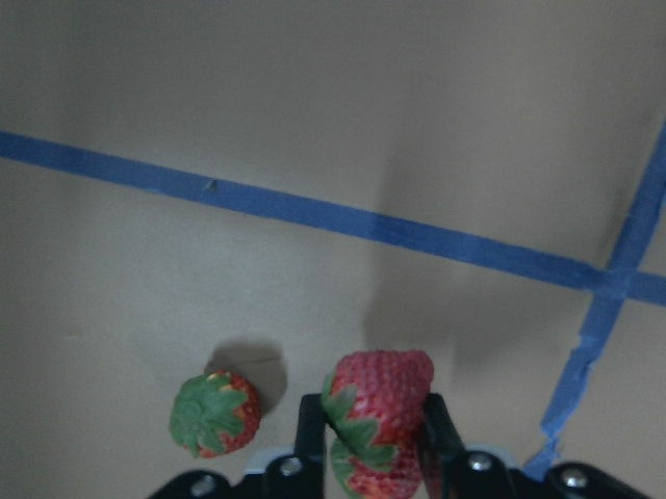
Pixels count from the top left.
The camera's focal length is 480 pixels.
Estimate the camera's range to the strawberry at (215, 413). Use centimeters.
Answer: Approximately 16.5 centimeters
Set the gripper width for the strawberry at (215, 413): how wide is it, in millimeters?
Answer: Approximately 31 millimeters
